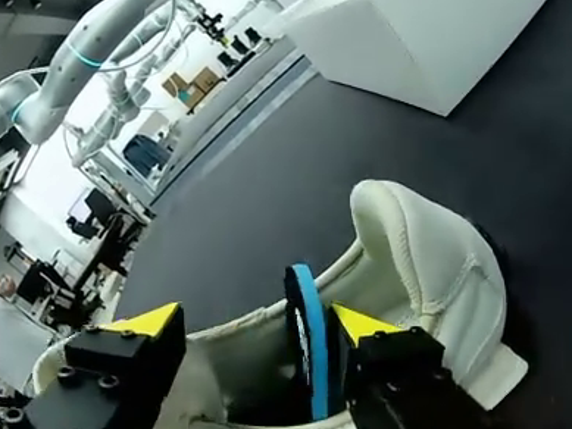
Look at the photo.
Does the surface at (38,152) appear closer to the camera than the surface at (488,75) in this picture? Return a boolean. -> false
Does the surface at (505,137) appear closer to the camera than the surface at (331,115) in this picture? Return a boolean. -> true
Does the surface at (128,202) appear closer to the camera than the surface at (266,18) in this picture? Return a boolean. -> true
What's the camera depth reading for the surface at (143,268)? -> approx. 65.8 cm
